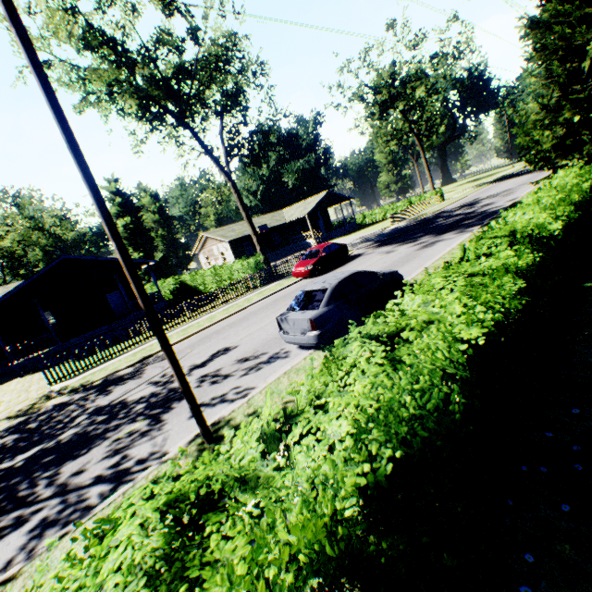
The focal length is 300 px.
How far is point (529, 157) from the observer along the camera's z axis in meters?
17.1

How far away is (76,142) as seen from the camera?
4.54m

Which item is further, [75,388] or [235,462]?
[75,388]

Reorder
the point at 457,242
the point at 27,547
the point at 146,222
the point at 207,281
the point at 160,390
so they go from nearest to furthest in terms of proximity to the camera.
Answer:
the point at 27,547, the point at 160,390, the point at 457,242, the point at 207,281, the point at 146,222

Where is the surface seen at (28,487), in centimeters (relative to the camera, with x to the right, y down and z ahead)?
(-593, 423, 655)

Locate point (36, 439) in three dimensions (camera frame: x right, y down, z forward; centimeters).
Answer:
(-777, 431, 886)

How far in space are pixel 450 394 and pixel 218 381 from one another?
676cm

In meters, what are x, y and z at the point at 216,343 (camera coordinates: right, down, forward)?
(-3.28, 1.97, 12.26)

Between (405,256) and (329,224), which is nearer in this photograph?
(405,256)

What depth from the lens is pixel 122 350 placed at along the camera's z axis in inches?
635

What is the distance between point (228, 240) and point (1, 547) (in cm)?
3395

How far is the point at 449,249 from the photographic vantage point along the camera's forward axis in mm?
14195

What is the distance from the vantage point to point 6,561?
15.5 ft

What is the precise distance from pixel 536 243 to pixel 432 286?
227 cm

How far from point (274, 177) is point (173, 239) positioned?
28.7 meters

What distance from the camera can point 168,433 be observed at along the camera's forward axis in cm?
680

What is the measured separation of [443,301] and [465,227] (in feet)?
58.1

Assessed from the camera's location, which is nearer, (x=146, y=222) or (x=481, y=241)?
(x=481, y=241)

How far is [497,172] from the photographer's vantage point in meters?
71.8

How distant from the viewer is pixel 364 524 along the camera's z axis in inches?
69.2

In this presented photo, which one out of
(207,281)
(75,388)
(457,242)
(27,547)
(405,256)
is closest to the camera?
(27,547)

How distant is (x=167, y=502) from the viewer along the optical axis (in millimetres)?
2041

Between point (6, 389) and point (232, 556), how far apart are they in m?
23.2
